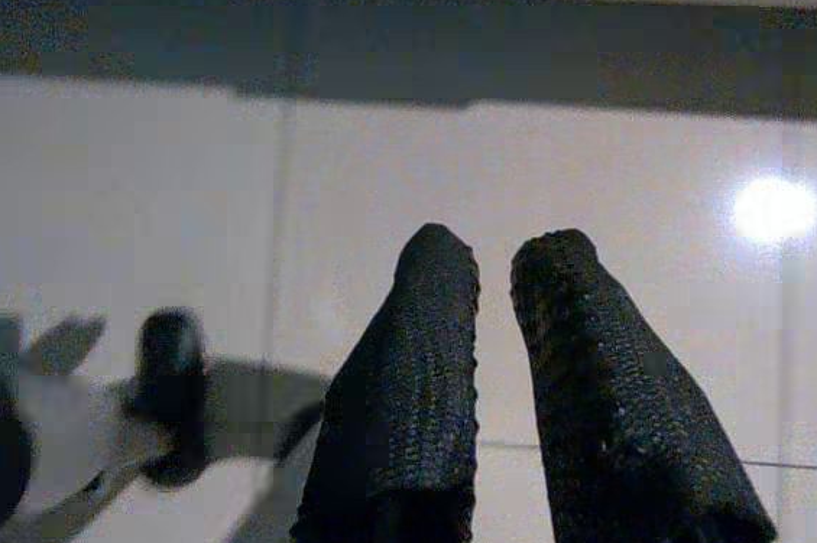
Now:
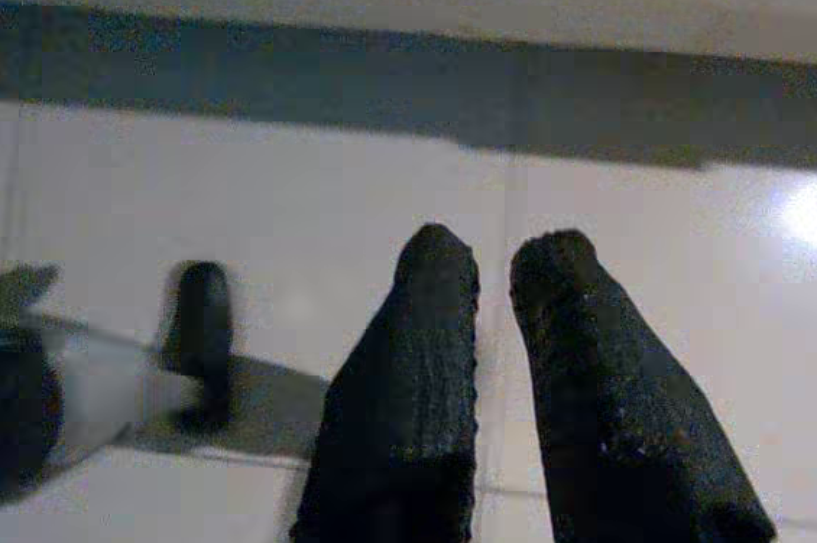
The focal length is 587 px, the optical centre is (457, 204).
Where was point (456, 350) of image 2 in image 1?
on the gripper
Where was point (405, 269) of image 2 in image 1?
on the gripper
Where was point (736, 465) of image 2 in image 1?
on the gripper
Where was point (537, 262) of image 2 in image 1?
on the gripper
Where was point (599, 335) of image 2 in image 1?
on the gripper
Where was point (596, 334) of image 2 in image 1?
on the gripper
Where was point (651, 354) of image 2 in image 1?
on the gripper
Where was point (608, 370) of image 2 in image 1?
on the gripper
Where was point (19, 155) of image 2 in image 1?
out of view
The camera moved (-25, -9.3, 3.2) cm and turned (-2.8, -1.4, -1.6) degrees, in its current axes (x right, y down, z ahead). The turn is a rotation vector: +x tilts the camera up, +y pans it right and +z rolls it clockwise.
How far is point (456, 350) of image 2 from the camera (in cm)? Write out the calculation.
In image 1: it moves with the camera, so can't triangulate
Depth by eye ≈ 6.8 cm
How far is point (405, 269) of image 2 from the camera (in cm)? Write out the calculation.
In image 1: it moves with the camera, so can't triangulate
Depth by eye ≈ 8.6 cm
